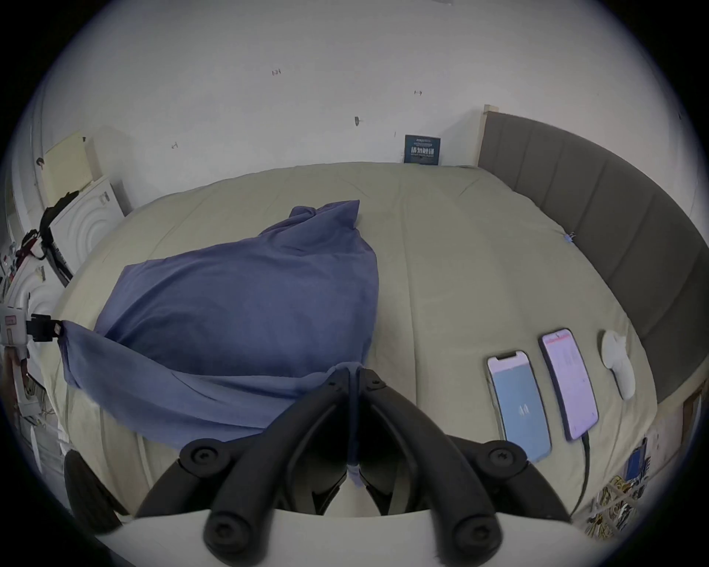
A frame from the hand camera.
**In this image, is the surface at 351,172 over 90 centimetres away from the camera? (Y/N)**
N

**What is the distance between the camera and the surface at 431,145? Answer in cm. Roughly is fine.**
Roughly 82 centimetres

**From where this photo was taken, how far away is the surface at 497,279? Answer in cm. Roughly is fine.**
Roughly 30 centimetres

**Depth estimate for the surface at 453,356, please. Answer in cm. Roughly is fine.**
Roughly 22 centimetres

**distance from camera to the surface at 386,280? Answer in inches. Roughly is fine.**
Roughly 12 inches

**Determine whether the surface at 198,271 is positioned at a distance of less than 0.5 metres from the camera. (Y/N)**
Y

